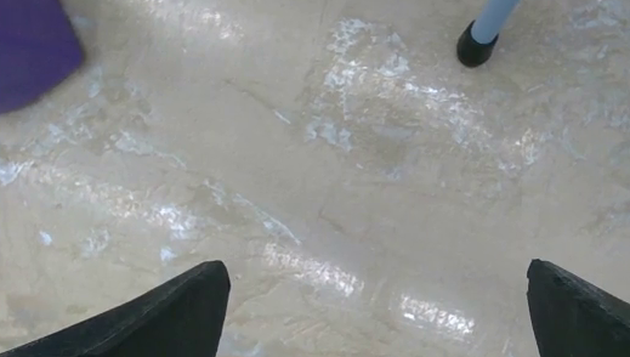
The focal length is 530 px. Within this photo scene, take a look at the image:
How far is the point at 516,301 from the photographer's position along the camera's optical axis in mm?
310

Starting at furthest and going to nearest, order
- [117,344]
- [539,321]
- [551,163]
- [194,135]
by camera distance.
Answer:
[194,135], [551,163], [539,321], [117,344]

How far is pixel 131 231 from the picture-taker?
13.37 inches

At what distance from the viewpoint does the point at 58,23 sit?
0.316 metres

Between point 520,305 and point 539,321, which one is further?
point 520,305

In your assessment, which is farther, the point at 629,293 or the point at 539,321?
the point at 629,293

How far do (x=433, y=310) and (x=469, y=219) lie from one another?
61 mm

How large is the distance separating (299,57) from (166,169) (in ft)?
0.342

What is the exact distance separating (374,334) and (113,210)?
7.03 inches

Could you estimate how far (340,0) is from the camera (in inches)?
12.02

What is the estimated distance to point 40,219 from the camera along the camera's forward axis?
0.347 meters

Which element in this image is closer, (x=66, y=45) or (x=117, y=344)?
(x=117, y=344)

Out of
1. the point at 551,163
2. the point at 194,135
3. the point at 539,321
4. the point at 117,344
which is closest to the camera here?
the point at 117,344

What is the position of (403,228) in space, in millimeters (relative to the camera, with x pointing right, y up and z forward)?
(54, -31, 315)

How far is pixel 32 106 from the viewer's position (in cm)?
33.9

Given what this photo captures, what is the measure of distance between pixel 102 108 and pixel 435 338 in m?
0.245

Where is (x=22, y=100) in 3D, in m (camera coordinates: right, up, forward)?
(-0.168, 0.045, 0.330)

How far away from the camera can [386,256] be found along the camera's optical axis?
1.045 feet

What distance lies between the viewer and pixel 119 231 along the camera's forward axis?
34.1 cm

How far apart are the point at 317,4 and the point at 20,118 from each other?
19.2cm

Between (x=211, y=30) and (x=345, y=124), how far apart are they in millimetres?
93

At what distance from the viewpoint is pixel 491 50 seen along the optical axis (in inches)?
11.03

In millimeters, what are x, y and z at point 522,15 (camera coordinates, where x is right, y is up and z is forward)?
(118, 93, 291)
